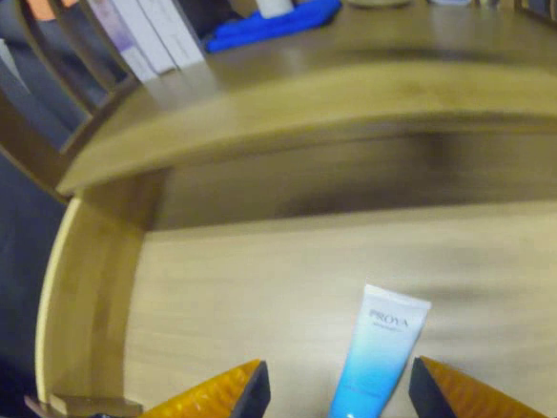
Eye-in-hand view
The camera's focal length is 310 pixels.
Which of these two is further from the camera: the spot at pixel [363, 40], the pulled-out drawer at pixel [201, 299]?
the pulled-out drawer at pixel [201, 299]
Find the distance between the spot at pixel [175, 91] and the camera.
24.6 centimeters
How far off is the spot at pixel [307, 326] from whoever took this picture?
20.0 centimeters
Which object, the spot at pixel [115, 293] or the spot at pixel [211, 129], has more distance to the camera?
the spot at pixel [115, 293]
Check: the spot at pixel [441, 377] nearer than 18 centimeters to camera? Return a boolean.
true
